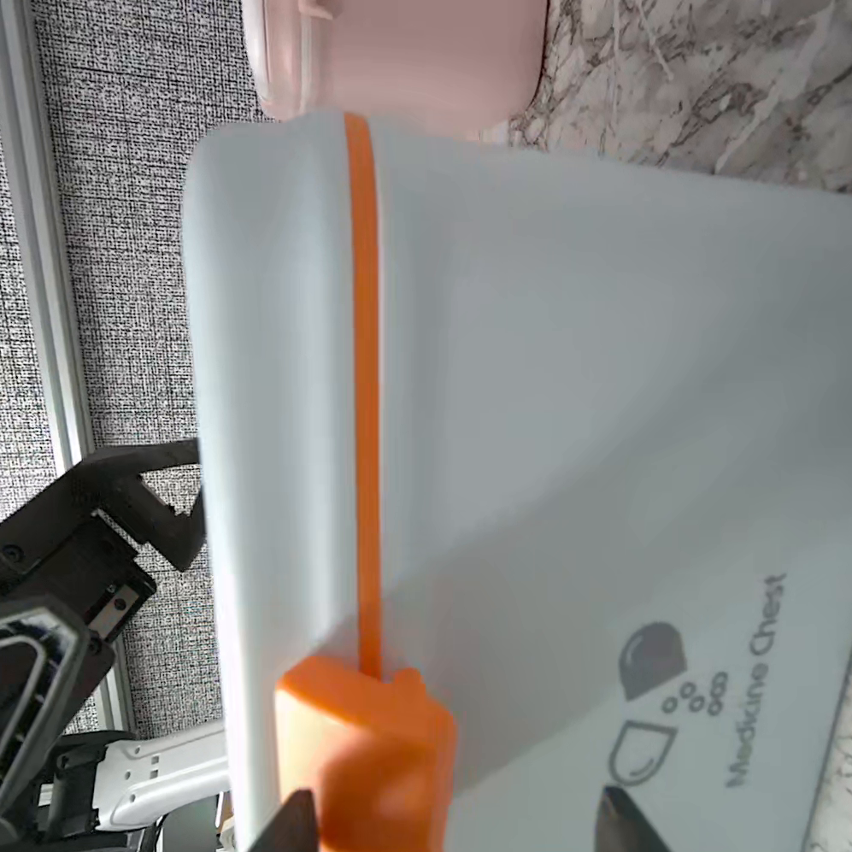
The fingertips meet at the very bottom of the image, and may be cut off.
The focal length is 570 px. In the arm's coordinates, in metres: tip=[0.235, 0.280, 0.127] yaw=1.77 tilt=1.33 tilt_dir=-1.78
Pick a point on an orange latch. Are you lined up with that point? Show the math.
Orange latch: at (371, 764)
Spot straight below the gripper: (462, 825)
Error right in the picture ~ 0.003 m
Error up in the picture ~ 0.014 m
Picture right, in the arm's axes = (cos(yaw), sin(yaw)) = (cos(1.77), sin(1.77)) = (-0.198, 0.980)
Picture up, in the arm's axes = (-sin(yaw), cos(yaw)) = (-0.980, -0.198)
Move = error right * picture right + error up * picture up = 0.003 * (-0.198, 0.980) + 0.014 * (-0.980, -0.198) = (-0.014, 0.000) m
New position = tip + move = (0.235, 0.280) + (-0.014, 0.000) = (0.221, 0.280) m
Distance to move = sqrt((-0.014)**2 + 0.000**2) = 0.014 m
Lined up (within 0.02 m)? 0.014 < 0.02, so yes
